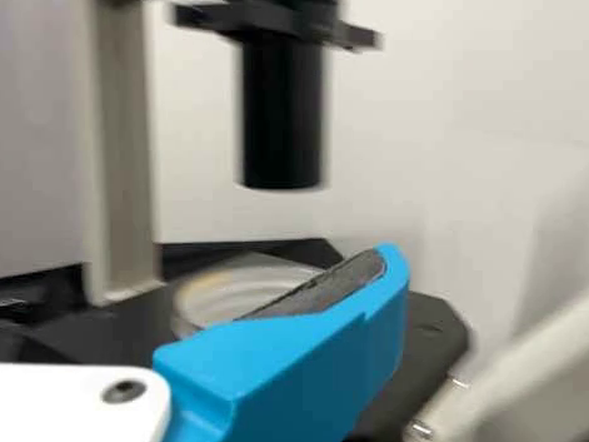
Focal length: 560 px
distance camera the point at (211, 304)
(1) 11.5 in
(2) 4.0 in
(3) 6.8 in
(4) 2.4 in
(1)
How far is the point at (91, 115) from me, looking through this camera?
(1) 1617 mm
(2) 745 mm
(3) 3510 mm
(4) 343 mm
(4)
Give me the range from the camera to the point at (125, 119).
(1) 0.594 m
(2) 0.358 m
(2)
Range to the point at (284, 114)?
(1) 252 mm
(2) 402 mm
(1)
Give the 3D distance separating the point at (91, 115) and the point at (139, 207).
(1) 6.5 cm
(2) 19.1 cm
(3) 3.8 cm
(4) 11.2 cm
(1)
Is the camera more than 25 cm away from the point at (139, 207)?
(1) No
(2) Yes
(2)
